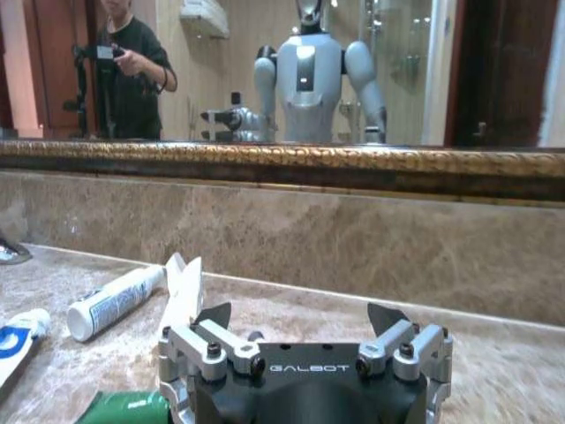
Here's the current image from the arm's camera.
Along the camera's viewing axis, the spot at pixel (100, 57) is 1.445 m out.
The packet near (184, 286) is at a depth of 0.392 m.
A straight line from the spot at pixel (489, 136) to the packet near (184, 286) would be 1.345 m long.
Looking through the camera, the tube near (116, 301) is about 0.383 m away.
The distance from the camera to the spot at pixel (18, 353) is 0.302 m.
